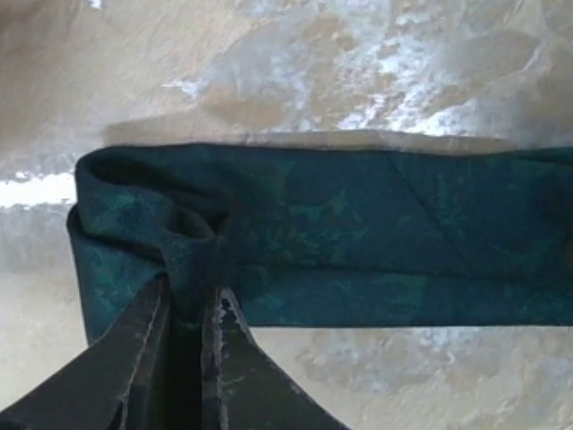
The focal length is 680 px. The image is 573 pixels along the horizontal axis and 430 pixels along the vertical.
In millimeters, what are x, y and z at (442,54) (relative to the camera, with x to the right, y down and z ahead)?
(38, -39, 167)

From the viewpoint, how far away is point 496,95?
171 mm

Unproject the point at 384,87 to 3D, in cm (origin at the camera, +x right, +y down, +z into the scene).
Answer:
(2.4, -3.2, 16.9)

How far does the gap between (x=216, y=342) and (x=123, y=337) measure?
0.050ft

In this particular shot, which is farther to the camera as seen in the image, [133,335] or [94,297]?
[94,297]

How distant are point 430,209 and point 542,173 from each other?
0.093ft

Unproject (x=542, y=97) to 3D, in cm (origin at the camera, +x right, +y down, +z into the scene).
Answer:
(6.3, -2.9, 17.1)

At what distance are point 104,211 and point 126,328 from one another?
53 mm

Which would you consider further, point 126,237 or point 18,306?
point 18,306

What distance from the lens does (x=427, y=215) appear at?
0.580 ft

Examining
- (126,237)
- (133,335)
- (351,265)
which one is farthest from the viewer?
(351,265)

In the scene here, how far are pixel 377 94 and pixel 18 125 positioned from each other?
9.3 centimetres

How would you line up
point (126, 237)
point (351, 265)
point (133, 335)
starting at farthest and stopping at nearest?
point (351, 265)
point (126, 237)
point (133, 335)

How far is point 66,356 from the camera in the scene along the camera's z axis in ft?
0.649

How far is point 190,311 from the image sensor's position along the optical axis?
12.4 centimetres

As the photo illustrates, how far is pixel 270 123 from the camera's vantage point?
172mm

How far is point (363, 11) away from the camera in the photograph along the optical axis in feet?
0.532

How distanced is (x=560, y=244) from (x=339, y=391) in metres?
0.074

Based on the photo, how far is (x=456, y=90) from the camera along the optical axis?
0.170 metres

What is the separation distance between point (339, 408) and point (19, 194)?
11.2cm

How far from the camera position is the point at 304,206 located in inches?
6.92

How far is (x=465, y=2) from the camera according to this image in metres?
0.162
